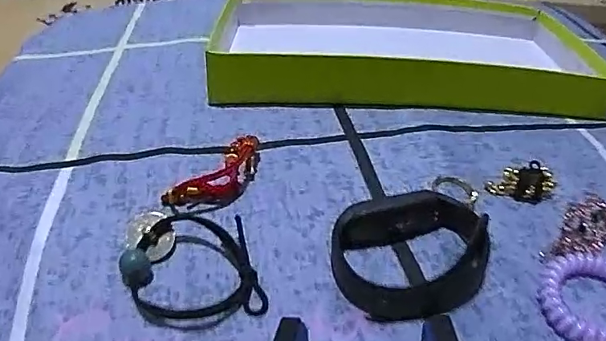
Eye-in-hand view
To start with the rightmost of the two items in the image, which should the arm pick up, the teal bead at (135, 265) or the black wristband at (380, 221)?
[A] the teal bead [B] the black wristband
B
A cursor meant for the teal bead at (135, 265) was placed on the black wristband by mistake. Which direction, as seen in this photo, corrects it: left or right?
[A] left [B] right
A
